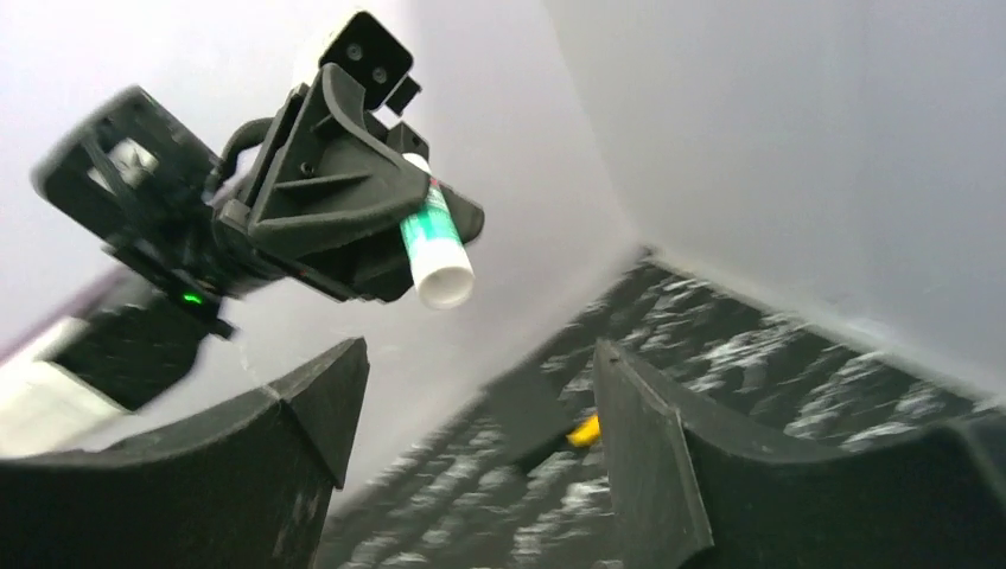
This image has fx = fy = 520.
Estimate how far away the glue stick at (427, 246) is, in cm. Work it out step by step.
Physical span ≈ 1.8 cm
Endpoints: (408, 253), (458, 236)
Apparent span = √((458 − 408)² + (253 − 236)²) = 53 px
Distance from the camera = focal length × physical span / apparent span = 520 × 1.8 / 53 = 17.7 cm
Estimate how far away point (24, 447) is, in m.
0.280
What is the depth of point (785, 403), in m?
0.572
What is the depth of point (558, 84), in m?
0.757
